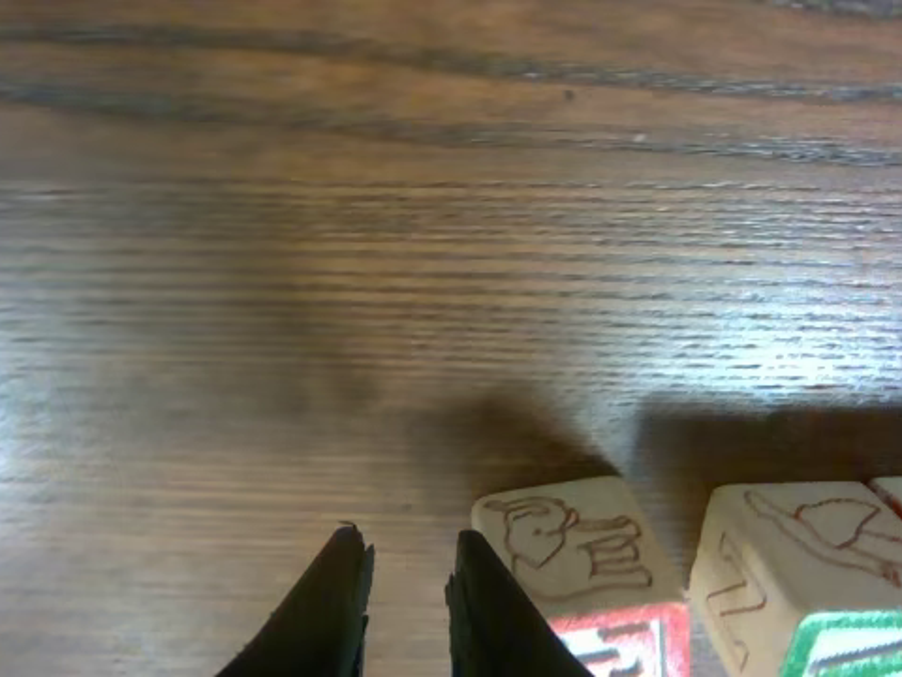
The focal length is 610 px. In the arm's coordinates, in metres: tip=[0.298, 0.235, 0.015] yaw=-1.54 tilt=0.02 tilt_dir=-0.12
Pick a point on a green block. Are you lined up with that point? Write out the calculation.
Green block: pixel (848, 642)
Where the gripper would land: (405, 471)
Error right in the image ~ 0.067 m
Error up in the image ~ -0.008 m
Image right, in the arm's axes = (cos(yaw), sin(yaw)) = (cos(-1.54), sin(-1.54)) = (0.031, -1.000)
Image up, in the arm's axes = (-sin(yaw), cos(yaw)) = (1.000, 0.031)
Move = error right * image right + error up * image up = 0.067 * (0.031, -1.000) + (-0.008) * (1.000, 0.031) = (-0.006, -0.067) m
Target = tip + move = (0.298, 0.235) + (-0.006, -0.067) = (0.292, 0.168) m
Distance to move = sqrt((-0.006)**2 + (-0.067)**2) = 0.067 m
Lined up (within 0.02 m)? 0.067 >= 0.02, so no
